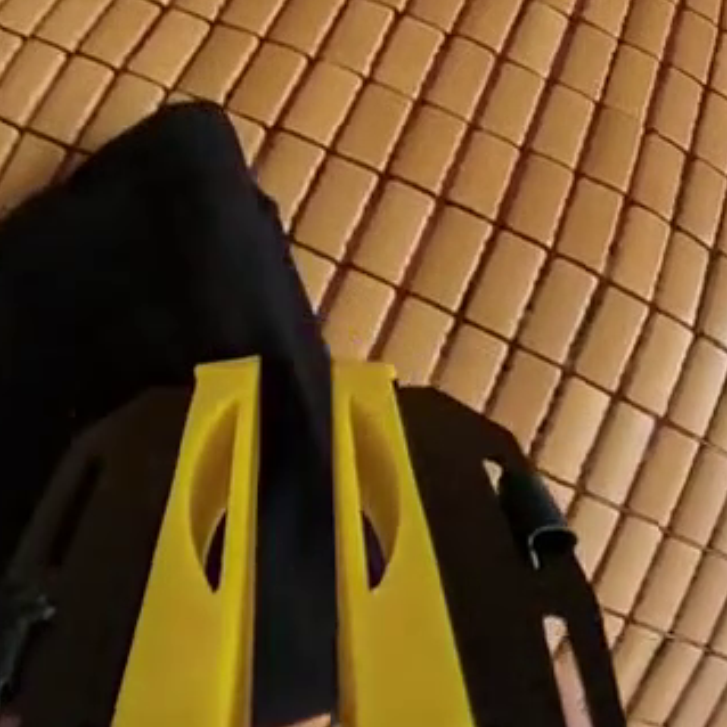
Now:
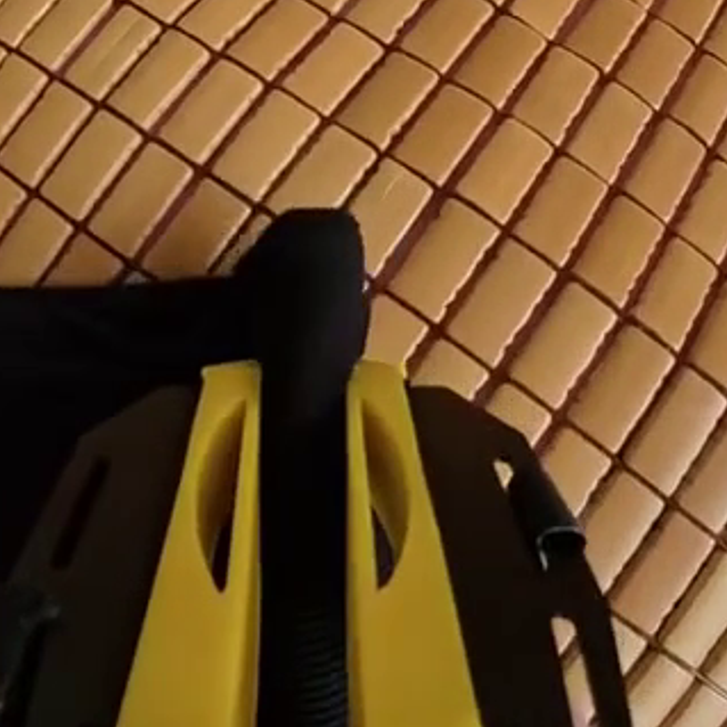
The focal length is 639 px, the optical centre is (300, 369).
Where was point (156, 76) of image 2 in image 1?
[23, 79]
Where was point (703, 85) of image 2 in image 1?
[487, 5]
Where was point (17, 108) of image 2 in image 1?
out of view
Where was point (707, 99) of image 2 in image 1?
[492, 15]
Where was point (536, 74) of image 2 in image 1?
[339, 22]
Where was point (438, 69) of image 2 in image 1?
[257, 33]
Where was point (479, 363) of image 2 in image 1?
[328, 260]
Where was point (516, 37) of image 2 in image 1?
out of view
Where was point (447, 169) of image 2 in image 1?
[275, 111]
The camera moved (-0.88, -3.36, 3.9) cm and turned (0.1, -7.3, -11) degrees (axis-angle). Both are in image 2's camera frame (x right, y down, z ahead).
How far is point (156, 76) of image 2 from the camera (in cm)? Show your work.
In image 1: (23, 79)
Lens distortion: too large to triangulate
Depth ≈ 21.6 cm
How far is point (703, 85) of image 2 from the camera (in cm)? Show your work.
In image 1: (487, 5)
Lens distortion: too large to triangulate
Depth ≈ 20.4 cm
